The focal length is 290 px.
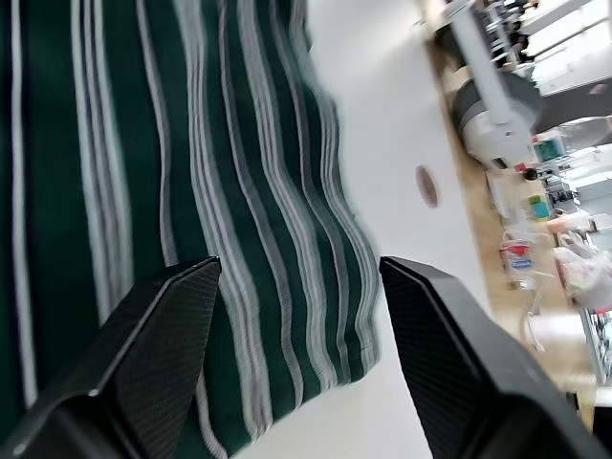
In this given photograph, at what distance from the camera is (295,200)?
151 millimetres

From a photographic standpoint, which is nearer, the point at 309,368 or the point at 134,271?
the point at 134,271

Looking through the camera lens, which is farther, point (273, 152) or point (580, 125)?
point (580, 125)

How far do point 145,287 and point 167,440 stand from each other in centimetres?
3.5

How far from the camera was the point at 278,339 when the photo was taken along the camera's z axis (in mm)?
122

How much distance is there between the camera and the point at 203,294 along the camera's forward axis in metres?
0.088

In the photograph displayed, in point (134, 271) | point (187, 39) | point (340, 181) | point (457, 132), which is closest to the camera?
point (134, 271)

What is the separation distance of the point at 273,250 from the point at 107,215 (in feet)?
0.212

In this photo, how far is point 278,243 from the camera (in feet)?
0.446

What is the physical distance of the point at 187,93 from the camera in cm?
12.3

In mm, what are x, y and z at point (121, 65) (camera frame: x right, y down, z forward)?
(-67, -67, 106)

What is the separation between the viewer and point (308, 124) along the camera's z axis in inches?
6.82

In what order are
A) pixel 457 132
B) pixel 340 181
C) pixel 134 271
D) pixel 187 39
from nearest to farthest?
pixel 134 271 < pixel 187 39 < pixel 340 181 < pixel 457 132

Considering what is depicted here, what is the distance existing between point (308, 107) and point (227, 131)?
0.067m

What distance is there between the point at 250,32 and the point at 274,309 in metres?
0.150

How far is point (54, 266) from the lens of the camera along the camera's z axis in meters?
0.078

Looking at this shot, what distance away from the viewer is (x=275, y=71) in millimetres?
166

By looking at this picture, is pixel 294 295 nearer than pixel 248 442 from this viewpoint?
No

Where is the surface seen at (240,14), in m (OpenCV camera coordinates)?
(-0.034, -0.127, 0.158)

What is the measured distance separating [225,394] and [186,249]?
5.2 centimetres

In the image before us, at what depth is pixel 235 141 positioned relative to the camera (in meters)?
0.135

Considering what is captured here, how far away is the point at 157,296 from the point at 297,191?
10.2cm

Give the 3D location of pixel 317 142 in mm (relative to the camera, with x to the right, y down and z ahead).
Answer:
(9, -63, 175)
